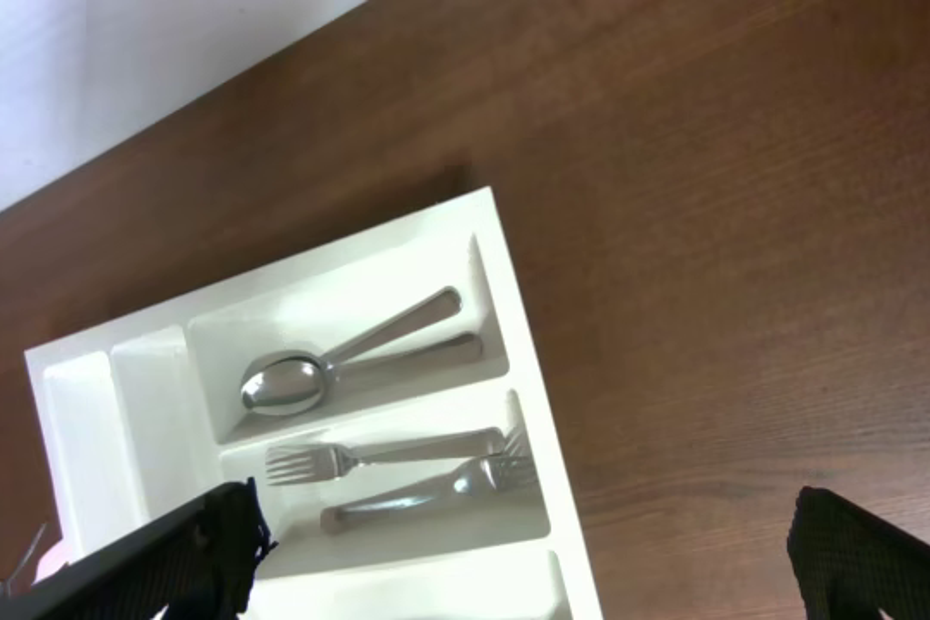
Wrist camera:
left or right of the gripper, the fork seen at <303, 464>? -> Left, judging by the image.
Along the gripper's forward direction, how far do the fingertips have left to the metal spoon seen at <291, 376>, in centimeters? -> 29.2 centimeters forward.
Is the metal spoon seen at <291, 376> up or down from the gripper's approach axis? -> You'd move down.
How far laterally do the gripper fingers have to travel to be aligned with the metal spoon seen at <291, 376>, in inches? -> It comes to 7.0 inches to the left.
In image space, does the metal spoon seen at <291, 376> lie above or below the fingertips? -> The metal spoon seen at <291, 376> appears above the fingertips in the picture.
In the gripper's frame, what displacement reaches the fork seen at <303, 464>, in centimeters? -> It's 17.1 centimeters to the left, 21.9 centimeters down and 27.1 centimeters forward.
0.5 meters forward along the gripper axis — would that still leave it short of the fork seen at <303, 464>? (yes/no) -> No
